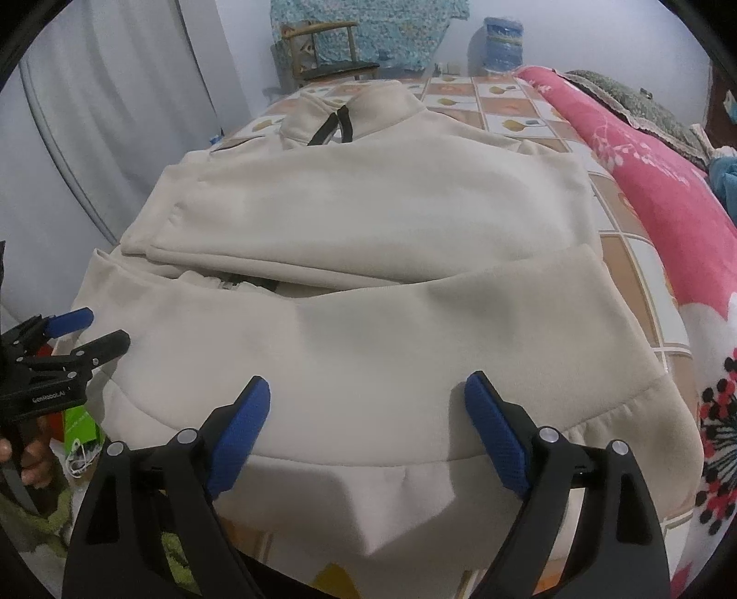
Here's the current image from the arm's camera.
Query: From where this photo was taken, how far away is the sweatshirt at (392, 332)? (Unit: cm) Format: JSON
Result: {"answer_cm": 13.1}
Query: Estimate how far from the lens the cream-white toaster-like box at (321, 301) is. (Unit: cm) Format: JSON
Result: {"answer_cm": null}
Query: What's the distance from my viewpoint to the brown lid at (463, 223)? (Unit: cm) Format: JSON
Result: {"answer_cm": null}
